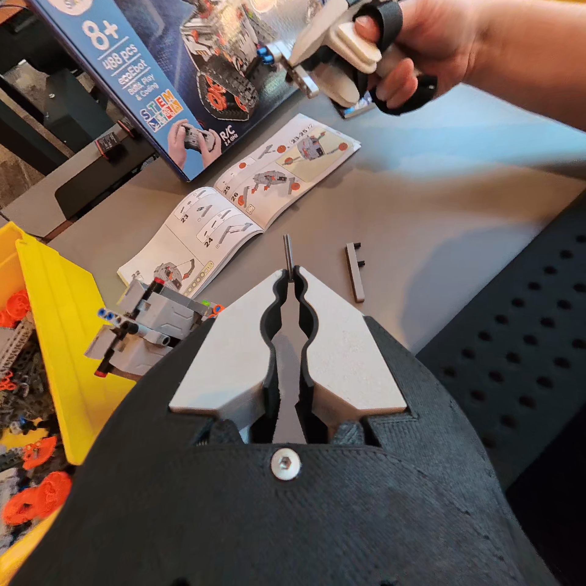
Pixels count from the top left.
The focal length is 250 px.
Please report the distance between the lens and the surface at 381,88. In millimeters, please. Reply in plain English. The camera sees the surface at 381,88 at a depth of 250 millimeters.
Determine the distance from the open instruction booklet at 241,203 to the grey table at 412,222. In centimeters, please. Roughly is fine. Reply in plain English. distance from the open instruction booklet at 241,203 to the grey table at 412,222 is roughly 22 centimeters
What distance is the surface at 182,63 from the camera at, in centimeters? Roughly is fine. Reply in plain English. In camera coordinates, the surface at 182,63 has a depth of 30 centimeters.
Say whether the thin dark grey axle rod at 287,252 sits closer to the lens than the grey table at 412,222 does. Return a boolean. True
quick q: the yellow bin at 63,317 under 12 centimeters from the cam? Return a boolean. False
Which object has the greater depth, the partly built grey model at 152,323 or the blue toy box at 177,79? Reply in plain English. Measured from the camera, the farther of the partly built grey model at 152,323 and the blue toy box at 177,79 is the blue toy box.
